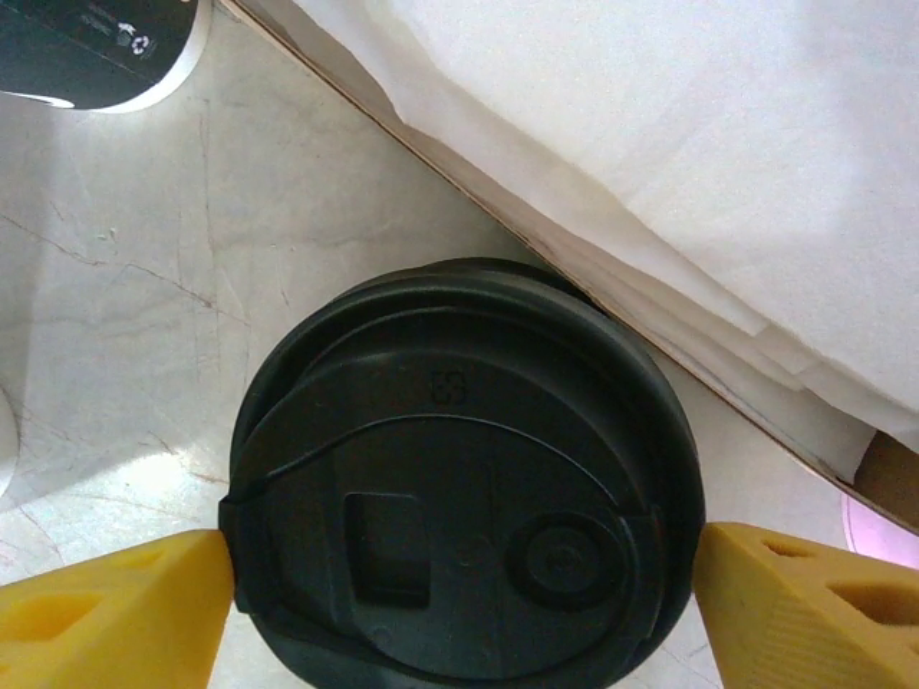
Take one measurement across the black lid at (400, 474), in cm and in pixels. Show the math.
Physical size ≈ 7.8 cm
Opposite edges: (231, 474), (698, 474)
Size in pixels = 698 - 231 = 467 px
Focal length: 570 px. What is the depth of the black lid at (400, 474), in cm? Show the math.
Distance from the camera = focal length × physical size / size in pixels = 570 × 7.8 / 467 = 9.5 cm
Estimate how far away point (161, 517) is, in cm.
17.6
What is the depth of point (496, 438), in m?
0.084
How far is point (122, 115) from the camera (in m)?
0.162
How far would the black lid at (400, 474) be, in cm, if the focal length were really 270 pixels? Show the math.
Distance from the camera = focal length × physical size / size in pixels = 270 × 7.8 / 467 = 4.5 cm
